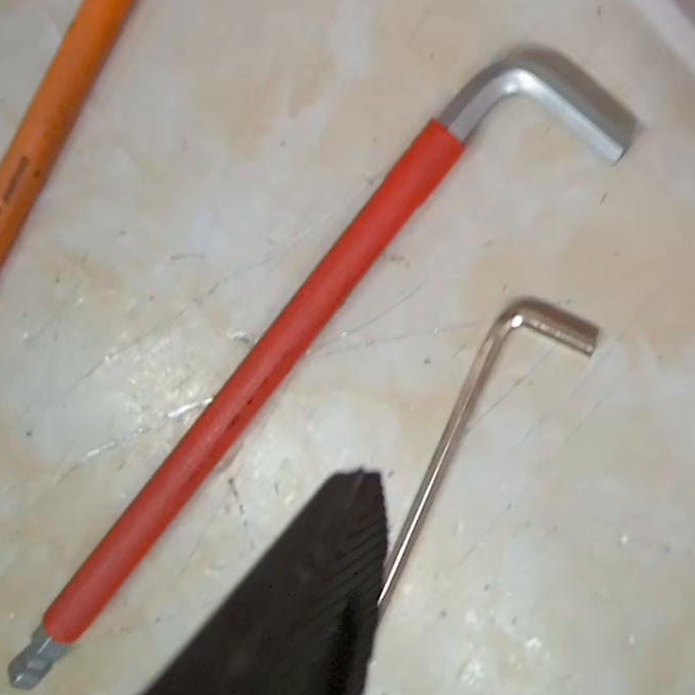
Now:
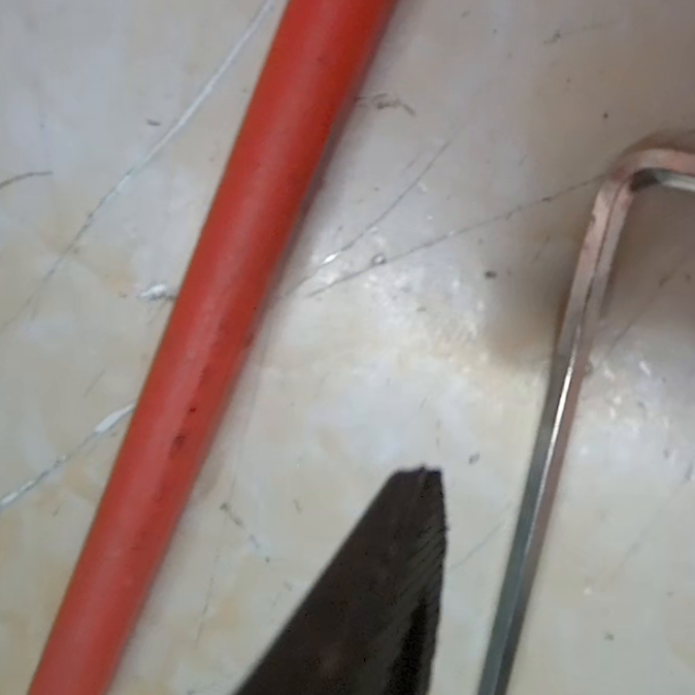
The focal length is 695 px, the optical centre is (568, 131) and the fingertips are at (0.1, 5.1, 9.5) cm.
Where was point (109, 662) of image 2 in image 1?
[117, 583]
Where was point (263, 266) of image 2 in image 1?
[315, 328]
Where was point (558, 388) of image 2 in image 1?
[449, 435]
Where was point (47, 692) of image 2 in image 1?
[72, 596]
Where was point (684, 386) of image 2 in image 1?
[517, 446]
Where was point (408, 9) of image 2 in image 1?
[419, 215]
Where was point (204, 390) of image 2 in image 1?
[260, 391]
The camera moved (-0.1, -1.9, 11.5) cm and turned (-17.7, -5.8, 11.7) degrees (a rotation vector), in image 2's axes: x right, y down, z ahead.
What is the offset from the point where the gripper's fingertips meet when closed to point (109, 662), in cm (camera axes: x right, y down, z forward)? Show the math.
Match in image 1: (117, 583)
Lens distortion: small
Without the rotation = (117, 583) rotated by (17.7, 5.8, -11.7) degrees = (326, 367)
Disparity in y = 367 - 662 = -295 px
Pixels from centre = 367 - 131 = 236 px
Depth = (focal length * move down - pixels from centre * move ahead) / disparity = (695 * (-1.9) - 236 * 11.5) / (-295) = (-1320.5 - 2714) / (-295) = -4034.5 / (-295) = 13.7 cm
Right of the camera ~ -9.1 cm
Down from the camera ~ 9.8 cm
From the fingertips = (right, down, depth) - fingertips = (-9.1, 9.8, 13.7) - (0.1, 5.1, 9.5) = (-9.2, 4.7, 4.2) cm
Between the fingers? no
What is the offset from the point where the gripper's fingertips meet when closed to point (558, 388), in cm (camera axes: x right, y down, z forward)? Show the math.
Match in image 1: (449, 435)
Lens distortion: small
Without the rotation = (449, 435) rotated by (17.7, 5.8, -11.7) degrees = (565, 212)
Disparity in y = 212 - 388 = -176 px
Pixels from centre = 212 - 131 = 81 px
Depth = (focal length * move down - pixels from centre * move ahead) / disparity = (695 * (-1.9) - 81 * 11.5) / (-176) = (-1320.5 - 931.5) / (-176) = -2252 / (-176) = 12.8 cm
Right of the camera ~ -0.2 cm
Down from the camera ~ 4.4 cm
From the fingertips = (right, down, depth) - fingertips = (-0.2, 4.4, 12.8) - (0.1, 5.1, 9.5) = (-0.3, -0.7, 3.3) cm
Between the fingers? no
